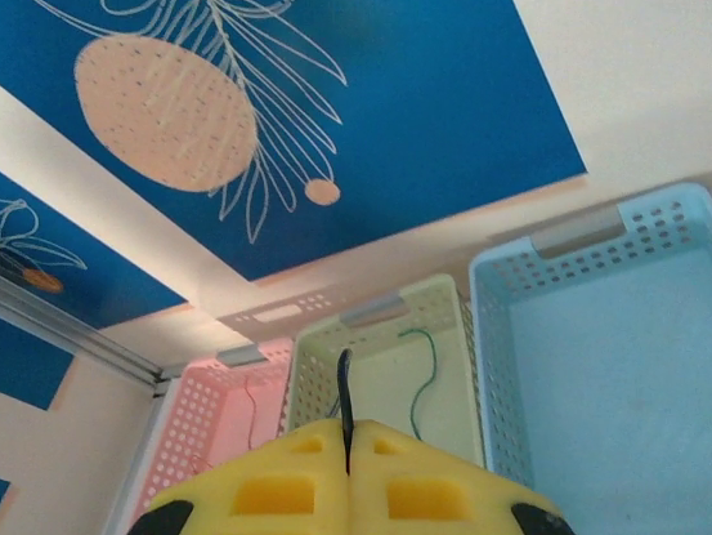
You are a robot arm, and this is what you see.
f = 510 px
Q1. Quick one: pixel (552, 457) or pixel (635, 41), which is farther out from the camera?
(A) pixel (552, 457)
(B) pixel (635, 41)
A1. A

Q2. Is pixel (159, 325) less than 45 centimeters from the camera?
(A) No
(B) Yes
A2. A

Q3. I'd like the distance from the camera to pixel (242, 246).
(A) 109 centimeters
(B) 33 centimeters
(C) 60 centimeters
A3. C

